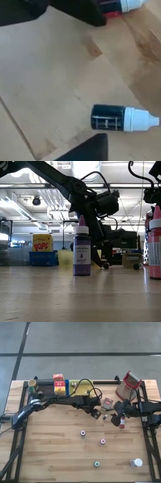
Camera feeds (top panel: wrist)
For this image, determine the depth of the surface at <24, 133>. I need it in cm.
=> Depth: 22 centimeters.
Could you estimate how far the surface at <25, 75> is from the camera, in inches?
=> 9 inches from the camera.
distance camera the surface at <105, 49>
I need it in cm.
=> About 23 centimeters.
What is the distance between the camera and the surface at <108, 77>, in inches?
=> 9 inches, roughly.
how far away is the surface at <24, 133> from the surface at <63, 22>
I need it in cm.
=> 10 centimeters
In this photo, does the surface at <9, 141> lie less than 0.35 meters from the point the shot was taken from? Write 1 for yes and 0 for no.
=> 1
